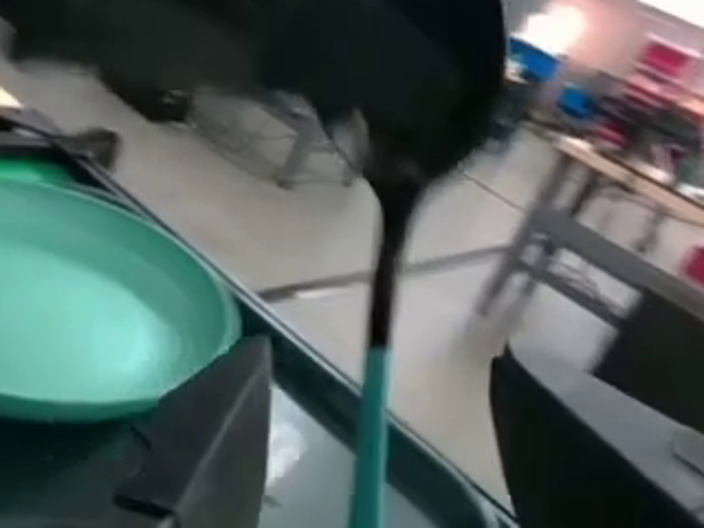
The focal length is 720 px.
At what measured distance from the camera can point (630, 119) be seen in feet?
12.20

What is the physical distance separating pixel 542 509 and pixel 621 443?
21mm

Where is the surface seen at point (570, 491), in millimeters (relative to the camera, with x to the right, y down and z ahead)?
(24, 25, 80)

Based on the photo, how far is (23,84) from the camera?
3370 mm

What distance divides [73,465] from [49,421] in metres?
0.03

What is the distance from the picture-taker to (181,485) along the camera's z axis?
6.3 cm

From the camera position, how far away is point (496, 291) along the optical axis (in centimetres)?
323.0

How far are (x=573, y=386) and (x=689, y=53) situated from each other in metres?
4.73

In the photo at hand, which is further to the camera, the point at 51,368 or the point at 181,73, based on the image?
the point at 51,368

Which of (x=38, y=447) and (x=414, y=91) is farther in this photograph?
(x=38, y=447)

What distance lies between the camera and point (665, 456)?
70 mm

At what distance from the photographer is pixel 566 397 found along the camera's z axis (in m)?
0.08

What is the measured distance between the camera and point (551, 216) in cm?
317.2

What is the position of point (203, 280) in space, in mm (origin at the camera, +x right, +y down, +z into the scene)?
(-107, 12, 511)

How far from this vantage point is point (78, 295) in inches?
18.97

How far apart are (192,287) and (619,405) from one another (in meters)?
0.46

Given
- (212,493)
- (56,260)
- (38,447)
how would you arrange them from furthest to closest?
(56,260) > (38,447) > (212,493)
